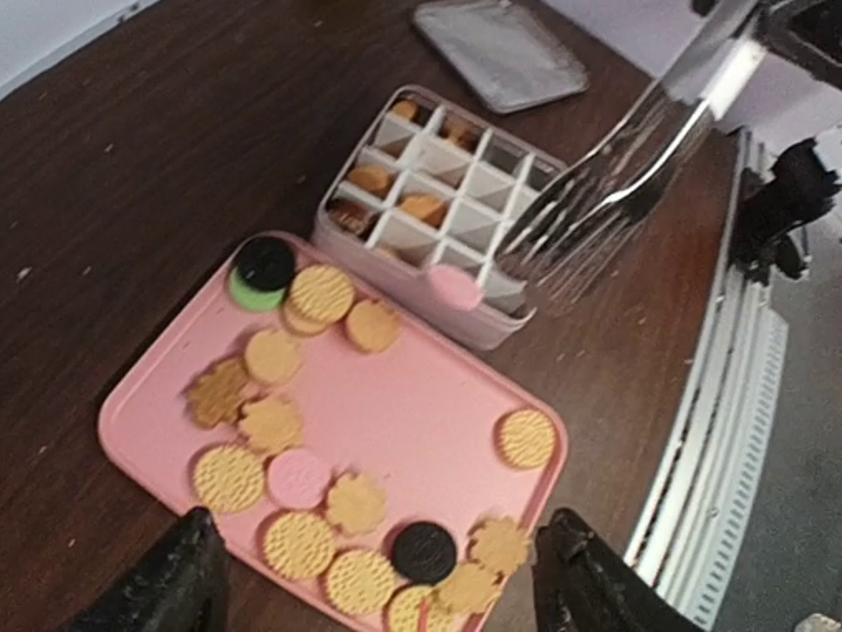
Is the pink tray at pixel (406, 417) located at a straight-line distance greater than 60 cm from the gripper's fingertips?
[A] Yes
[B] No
B
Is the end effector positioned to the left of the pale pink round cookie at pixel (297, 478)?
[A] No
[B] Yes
A
